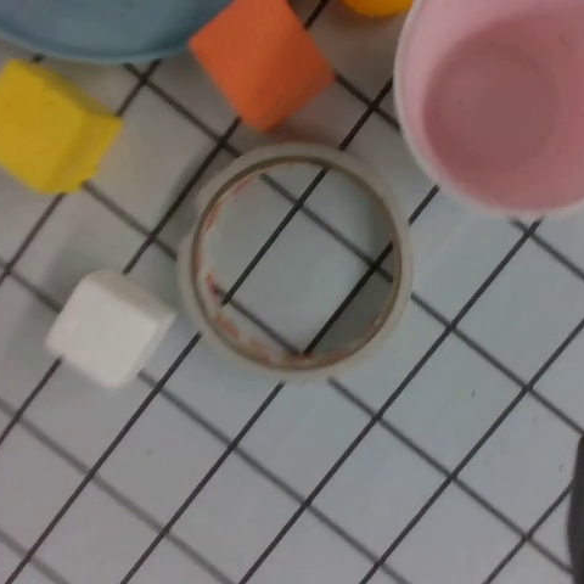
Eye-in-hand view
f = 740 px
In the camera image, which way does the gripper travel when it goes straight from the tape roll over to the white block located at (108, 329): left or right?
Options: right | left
left
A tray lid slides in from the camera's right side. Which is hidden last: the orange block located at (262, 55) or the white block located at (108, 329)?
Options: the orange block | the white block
the white block
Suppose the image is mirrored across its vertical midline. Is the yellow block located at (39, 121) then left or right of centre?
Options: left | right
right
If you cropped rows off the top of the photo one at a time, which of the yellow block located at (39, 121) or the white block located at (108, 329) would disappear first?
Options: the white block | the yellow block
the yellow block
